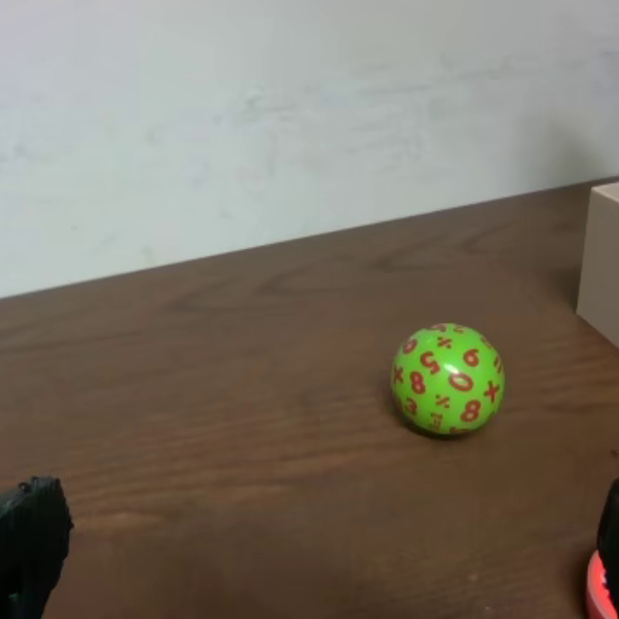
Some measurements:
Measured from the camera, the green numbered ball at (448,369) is 30.9 centimeters away.
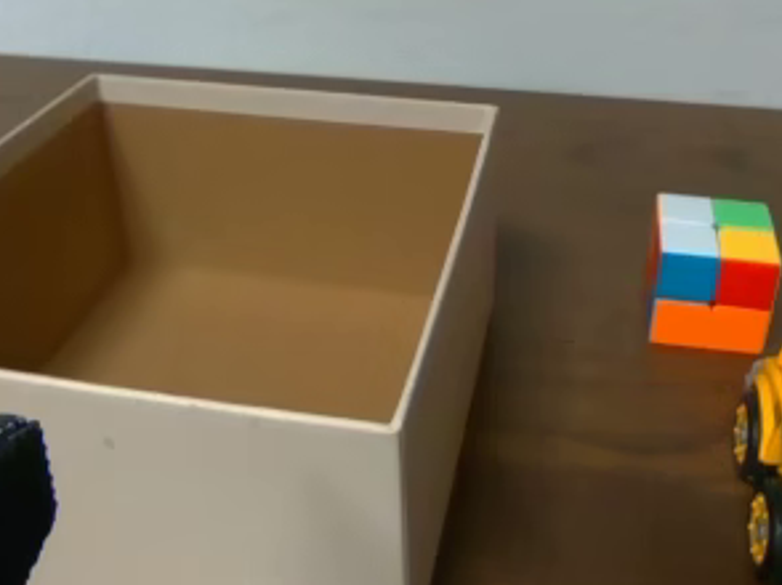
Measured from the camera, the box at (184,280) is 42.1 centimeters away.
